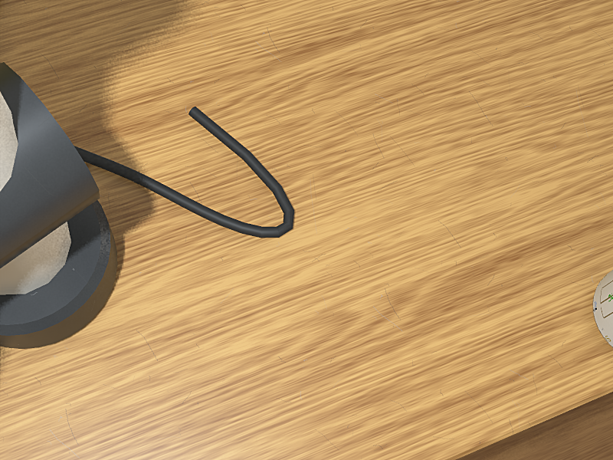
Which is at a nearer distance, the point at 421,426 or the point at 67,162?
the point at 67,162

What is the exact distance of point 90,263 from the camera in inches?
15.40

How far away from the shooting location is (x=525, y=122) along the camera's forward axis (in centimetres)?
48.0

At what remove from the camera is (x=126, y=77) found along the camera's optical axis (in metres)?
0.468

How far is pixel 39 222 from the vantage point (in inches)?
12.49

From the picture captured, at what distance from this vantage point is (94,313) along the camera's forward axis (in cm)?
41.1

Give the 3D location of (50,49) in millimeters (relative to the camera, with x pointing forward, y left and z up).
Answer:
(470, 144, 102)

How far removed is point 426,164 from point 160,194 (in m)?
0.148

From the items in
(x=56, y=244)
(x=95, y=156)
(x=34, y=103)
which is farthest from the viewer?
(x=95, y=156)

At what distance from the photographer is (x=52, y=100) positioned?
45.8 centimetres

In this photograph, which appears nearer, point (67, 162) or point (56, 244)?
point (67, 162)

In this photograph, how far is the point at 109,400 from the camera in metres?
0.404

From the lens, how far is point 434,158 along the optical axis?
467 millimetres

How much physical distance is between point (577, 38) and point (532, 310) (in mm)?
177

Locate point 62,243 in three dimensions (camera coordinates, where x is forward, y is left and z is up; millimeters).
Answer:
(379, 111, -6)

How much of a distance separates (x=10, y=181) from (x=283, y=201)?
0.171m

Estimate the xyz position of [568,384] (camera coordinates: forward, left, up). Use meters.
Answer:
(0.427, -0.135, -0.079)

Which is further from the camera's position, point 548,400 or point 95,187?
point 548,400

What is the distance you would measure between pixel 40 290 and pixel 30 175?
96 mm

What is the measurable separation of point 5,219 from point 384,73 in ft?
0.827

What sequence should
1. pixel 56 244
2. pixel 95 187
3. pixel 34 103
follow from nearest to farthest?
pixel 34 103, pixel 95 187, pixel 56 244

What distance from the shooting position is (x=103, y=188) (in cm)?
44.3

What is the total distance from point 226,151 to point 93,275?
109mm
